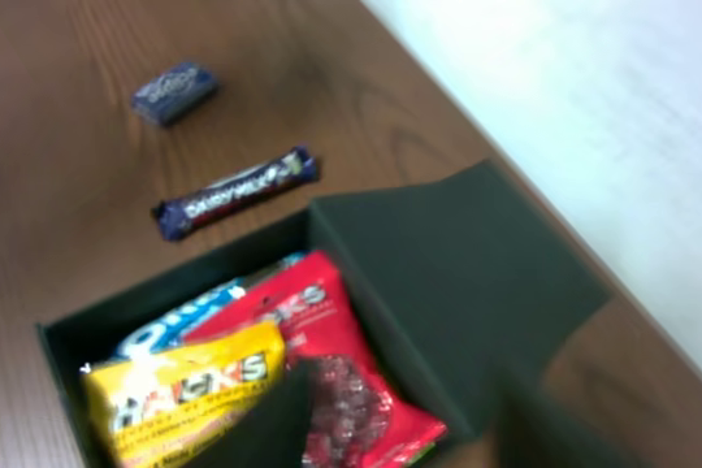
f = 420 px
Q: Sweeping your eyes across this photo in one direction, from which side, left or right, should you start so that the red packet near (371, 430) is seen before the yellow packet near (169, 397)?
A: right
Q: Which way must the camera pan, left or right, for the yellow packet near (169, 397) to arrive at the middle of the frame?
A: left
